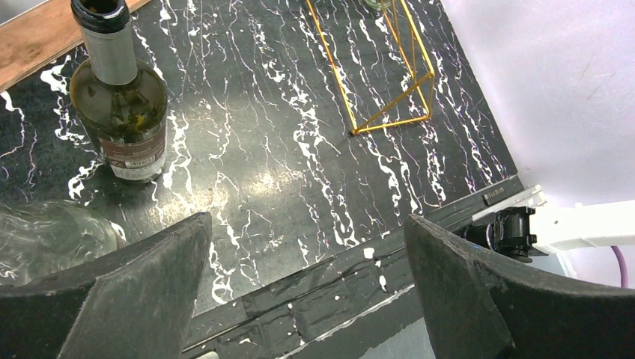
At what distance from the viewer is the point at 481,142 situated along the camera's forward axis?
74.4cm

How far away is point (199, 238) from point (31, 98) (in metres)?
0.431

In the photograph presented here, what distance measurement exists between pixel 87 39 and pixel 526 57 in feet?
2.732

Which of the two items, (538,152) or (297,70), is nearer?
(297,70)

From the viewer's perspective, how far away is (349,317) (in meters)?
0.502

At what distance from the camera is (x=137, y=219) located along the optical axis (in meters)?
0.418

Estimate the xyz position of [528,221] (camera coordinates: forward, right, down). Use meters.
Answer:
(0.506, 0.342, 0.061)

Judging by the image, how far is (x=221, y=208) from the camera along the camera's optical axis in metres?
0.466

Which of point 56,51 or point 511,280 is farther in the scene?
point 56,51

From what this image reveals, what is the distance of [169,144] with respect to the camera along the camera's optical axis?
1.506ft

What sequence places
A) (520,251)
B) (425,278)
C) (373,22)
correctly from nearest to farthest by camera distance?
1. (425,278)
2. (520,251)
3. (373,22)

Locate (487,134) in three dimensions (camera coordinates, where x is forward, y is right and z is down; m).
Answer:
(0.760, 0.417, -0.115)

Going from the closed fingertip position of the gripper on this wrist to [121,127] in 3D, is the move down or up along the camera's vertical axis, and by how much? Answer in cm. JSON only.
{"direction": "up", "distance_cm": 6.4}

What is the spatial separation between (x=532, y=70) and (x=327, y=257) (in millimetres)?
628

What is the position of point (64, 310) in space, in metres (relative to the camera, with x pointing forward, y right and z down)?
(0.060, -0.046, 0.024)

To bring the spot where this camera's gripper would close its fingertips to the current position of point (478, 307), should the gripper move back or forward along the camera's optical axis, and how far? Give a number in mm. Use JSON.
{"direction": "back", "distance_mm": 63}

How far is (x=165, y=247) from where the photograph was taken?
10.2 centimetres

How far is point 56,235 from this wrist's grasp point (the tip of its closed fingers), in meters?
0.191

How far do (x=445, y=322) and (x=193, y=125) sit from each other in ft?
1.485

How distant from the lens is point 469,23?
0.808 metres

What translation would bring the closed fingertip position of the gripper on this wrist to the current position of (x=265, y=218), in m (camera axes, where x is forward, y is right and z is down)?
(0.339, -0.067, 0.036)

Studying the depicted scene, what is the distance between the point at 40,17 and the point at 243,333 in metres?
0.499

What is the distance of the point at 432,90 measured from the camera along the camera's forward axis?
0.715 m

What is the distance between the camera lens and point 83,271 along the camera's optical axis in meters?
0.080

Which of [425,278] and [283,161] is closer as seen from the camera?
[425,278]

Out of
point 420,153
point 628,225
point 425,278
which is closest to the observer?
point 425,278

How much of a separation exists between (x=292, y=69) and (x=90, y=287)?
559mm
